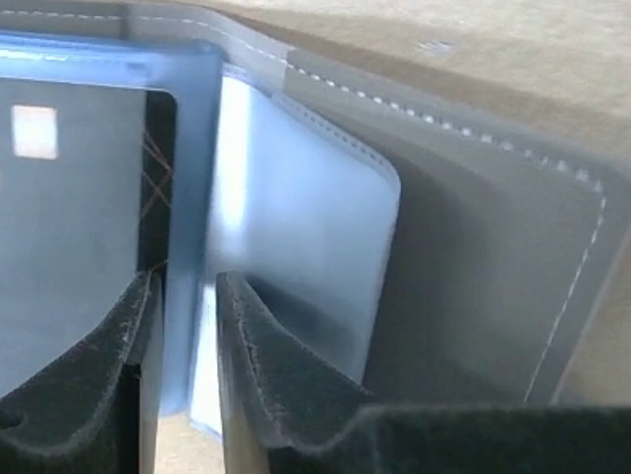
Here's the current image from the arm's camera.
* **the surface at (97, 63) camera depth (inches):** 4.9
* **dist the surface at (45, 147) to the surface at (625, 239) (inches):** 4.1
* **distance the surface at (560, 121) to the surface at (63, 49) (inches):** 3.4
